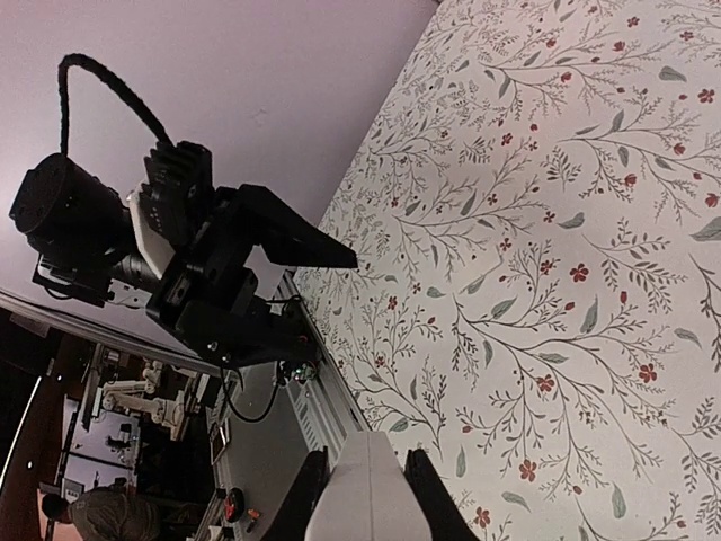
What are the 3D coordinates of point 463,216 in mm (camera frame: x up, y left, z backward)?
(61, -118, -436)

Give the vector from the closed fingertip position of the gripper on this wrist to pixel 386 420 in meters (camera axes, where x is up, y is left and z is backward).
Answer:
(-0.126, -0.028, -0.336)

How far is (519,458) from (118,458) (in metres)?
4.096

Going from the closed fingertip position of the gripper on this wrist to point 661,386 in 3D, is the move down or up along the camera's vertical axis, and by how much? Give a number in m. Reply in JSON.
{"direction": "down", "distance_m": 0.028}

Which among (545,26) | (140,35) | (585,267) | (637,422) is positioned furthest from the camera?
(140,35)

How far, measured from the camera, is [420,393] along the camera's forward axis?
0.398 m

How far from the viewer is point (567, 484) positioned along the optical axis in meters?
0.232

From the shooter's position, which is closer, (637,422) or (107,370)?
(637,422)

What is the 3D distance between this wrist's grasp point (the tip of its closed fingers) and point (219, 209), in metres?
0.199

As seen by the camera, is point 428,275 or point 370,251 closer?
point 428,275

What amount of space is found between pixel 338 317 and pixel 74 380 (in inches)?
184.91

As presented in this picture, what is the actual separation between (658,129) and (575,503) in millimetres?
312

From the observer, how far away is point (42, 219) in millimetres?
178

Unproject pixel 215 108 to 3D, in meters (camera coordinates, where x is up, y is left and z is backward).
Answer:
(0.312, 0.285, -0.668)

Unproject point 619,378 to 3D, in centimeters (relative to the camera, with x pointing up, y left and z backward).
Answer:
(-8.0, -18.8, -23.2)

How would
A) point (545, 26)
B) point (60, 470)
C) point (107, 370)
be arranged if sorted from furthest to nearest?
point (60, 470)
point (107, 370)
point (545, 26)

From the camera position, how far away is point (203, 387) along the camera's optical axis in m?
1.044

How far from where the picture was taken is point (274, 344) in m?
0.236

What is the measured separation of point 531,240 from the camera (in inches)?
13.51

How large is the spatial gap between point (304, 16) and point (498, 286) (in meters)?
0.653

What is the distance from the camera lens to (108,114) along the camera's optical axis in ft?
1.931

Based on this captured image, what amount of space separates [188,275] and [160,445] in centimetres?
414.0

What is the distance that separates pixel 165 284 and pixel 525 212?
12.82 inches

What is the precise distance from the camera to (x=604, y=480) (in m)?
0.210

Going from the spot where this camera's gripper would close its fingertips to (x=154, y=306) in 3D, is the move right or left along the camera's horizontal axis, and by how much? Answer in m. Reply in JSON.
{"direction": "left", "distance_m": 0.125}

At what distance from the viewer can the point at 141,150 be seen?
0.640 metres
